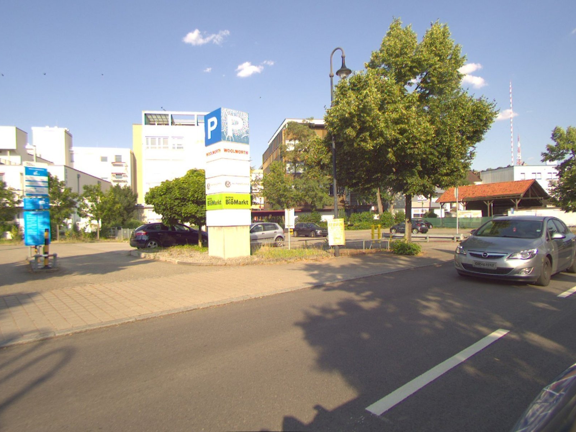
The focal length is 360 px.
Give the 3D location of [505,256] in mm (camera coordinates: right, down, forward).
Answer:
(4500, 798, 7716)

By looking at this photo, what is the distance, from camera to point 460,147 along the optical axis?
12.1 metres

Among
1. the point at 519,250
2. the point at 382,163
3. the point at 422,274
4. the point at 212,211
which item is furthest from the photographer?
the point at 382,163

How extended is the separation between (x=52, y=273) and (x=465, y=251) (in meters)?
10.2

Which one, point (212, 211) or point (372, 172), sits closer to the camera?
point (212, 211)

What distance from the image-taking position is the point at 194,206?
13.8m

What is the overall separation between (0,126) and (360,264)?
58099mm

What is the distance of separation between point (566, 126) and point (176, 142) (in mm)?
47464

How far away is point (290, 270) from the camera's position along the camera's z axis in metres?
9.08

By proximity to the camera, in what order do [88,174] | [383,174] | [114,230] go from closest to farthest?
[383,174] → [114,230] → [88,174]

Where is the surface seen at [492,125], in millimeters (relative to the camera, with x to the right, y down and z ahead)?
(6816, -2907, 12328)

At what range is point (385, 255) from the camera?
487 inches

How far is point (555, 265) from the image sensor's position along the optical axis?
26.3 ft

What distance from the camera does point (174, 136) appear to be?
181ft

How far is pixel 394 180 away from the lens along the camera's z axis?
12189 millimetres

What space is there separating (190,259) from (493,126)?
1072cm

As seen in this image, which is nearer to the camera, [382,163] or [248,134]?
[248,134]

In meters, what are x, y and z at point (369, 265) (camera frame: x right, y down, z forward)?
(2.25, 1.32, 10.07)

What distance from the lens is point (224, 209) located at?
10.8 metres

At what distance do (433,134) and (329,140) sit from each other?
11.4 ft

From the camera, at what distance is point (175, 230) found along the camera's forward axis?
17.3 meters

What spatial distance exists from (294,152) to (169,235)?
39898mm

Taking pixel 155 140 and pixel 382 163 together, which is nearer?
pixel 382 163
